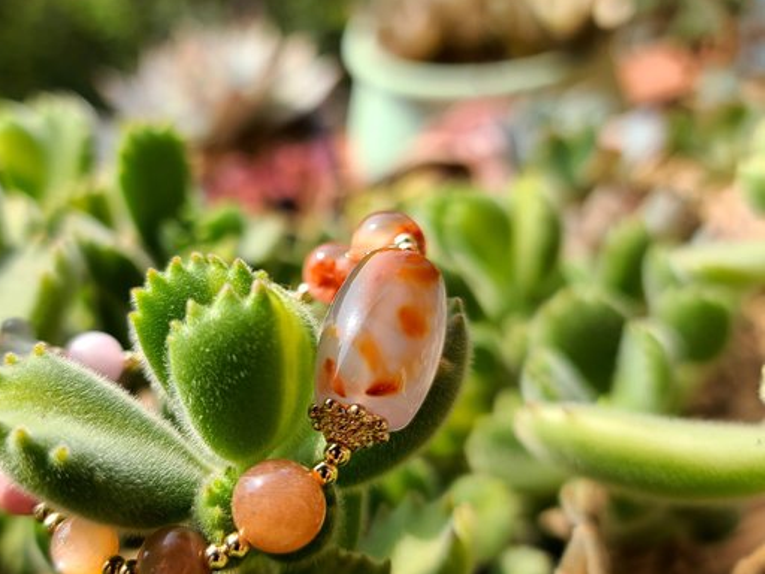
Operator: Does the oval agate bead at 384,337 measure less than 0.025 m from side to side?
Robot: Yes
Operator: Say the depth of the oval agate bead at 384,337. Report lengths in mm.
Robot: 147 mm
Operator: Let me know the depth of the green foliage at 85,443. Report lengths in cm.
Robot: 14.4 cm
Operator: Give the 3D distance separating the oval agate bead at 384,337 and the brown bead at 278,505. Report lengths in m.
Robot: 0.019 m
